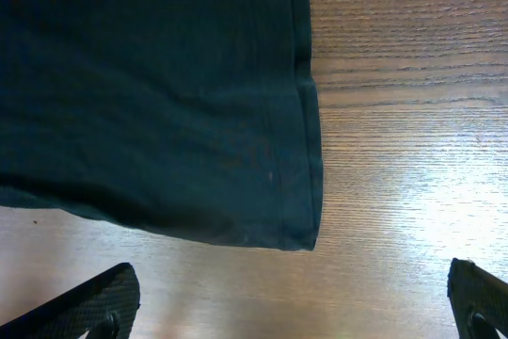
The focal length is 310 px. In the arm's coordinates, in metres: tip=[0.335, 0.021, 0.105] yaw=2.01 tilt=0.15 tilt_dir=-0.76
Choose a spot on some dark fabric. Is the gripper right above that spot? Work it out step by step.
Dark fabric: pixel (152, 117)
Where the gripper would land: (309, 141)
Gap right in the image ≈ -0.105 m
Gap up in the image ≈ 0.011 m
Image right, in the arm's axes = (cos(yaw), sin(yaw)) = (cos(2.01), sin(2.01)) = (-0.425, 0.905)
Image up, in the arm's axes = (-sin(yaw), cos(yaw)) = (-0.905, -0.425)
Move = gap right · image right + gap up · image up = -0.105 · (-0.425, 0.905) + 0.011 · (-0.905, -0.425) = (0.035, -0.100) m
Goal = tip + move = (0.335, 0.021) + (0.035, -0.100) = (0.370, -0.079) m
Length of the move = √(0.035² + (-0.100)²) = 0.106 m
Lined up (within 0.02 m)? 0.106 ≥ 0.02, so no
